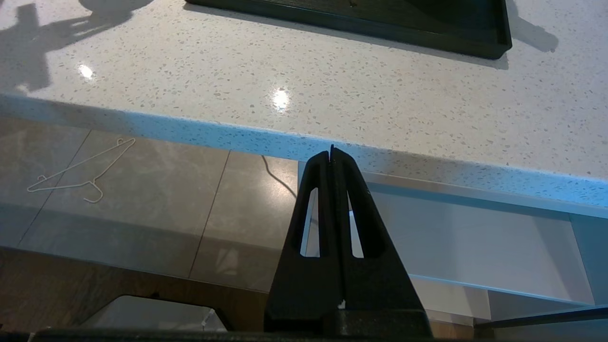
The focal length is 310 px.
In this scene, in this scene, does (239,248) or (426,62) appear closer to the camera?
(426,62)

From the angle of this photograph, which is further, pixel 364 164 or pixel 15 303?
pixel 15 303

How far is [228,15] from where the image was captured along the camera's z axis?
312 millimetres

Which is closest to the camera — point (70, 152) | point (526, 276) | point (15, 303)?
point (526, 276)

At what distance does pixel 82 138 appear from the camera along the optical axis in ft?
4.29

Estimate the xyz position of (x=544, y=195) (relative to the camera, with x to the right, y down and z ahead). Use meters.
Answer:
(0.185, 0.018, 0.232)

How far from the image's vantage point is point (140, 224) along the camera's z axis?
3.777ft

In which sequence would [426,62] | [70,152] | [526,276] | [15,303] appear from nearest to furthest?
[426,62] → [526,276] → [15,303] → [70,152]

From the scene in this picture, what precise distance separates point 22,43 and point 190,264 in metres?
0.94

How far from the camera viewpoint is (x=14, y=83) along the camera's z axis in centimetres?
25.7

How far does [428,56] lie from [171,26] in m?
0.25

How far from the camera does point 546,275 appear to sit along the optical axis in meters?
0.53

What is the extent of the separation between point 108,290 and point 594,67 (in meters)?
1.33

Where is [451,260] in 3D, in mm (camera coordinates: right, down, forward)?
(257, 156, 531)

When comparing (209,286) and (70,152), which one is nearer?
(209,286)

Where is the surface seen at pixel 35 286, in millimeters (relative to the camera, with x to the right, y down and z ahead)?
(-954, 403, 1052)

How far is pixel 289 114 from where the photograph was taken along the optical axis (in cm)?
24.5

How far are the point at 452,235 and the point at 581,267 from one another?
0.23 metres

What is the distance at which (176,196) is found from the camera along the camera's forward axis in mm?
1198

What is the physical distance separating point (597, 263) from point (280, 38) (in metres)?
0.64

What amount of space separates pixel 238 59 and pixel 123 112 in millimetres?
108

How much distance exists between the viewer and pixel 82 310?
101.8cm

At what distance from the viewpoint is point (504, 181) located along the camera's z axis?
0.23m
